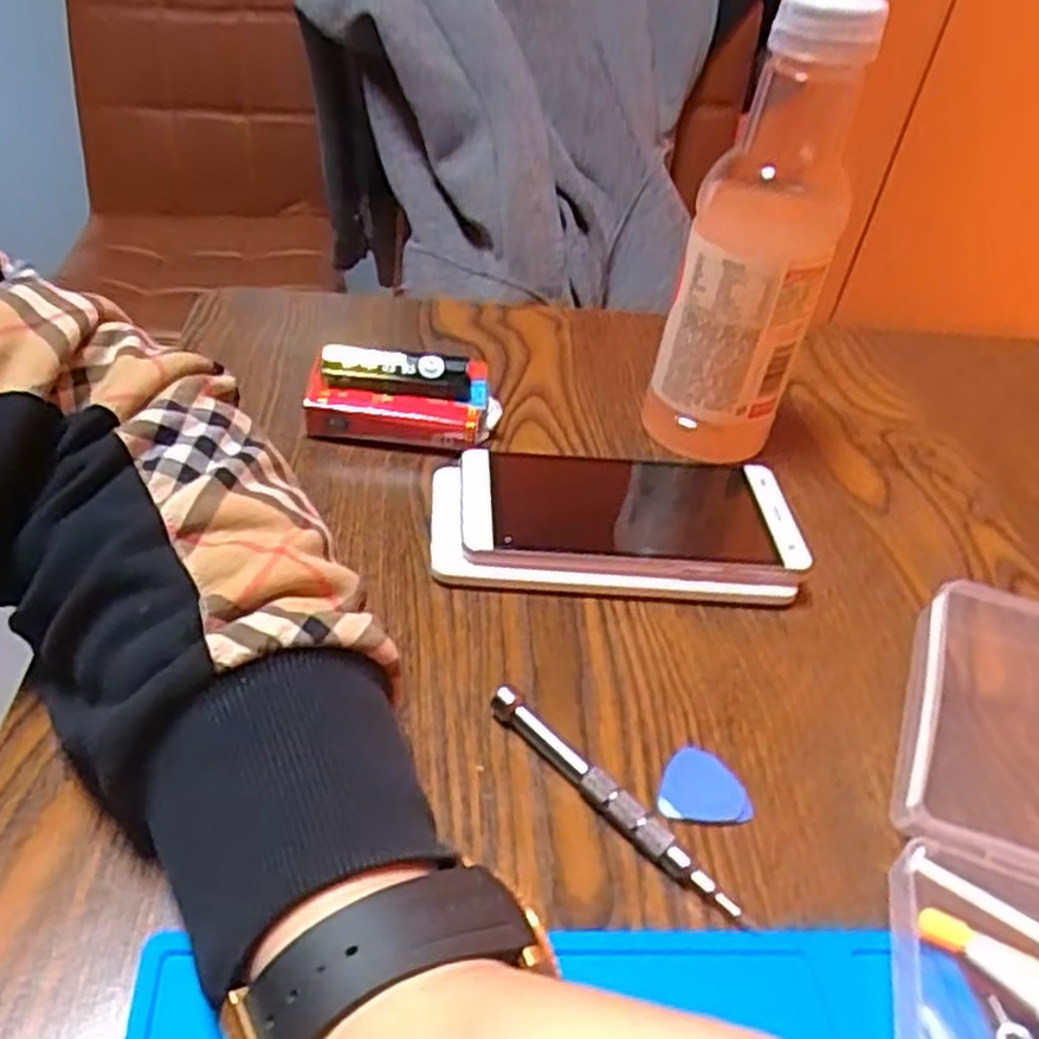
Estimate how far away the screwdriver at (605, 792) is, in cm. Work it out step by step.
Edge pixels: (494, 691), (749, 929)
Real size parallel to the image plane ≈ 11.3 cm
Size in pixels = √((749 − 494)² + (929 − 691)²) = 349 px
Focal length ≈ 890 px
Depth = focal length × real size / size in pixels = 890 × 11.3 / 349 = 28.8 cm
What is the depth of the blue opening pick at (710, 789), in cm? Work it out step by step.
Edge pixels: (655, 800), (751, 801)
Real size parallel to the image plane ≈ 3.2 cm
Size in pixels = √((751 − 655)² + (801 − 800)²) = 96 px
Depth = focal length × real size / size in pixels = 890 × 3.2 / 96 = 29.7 cm
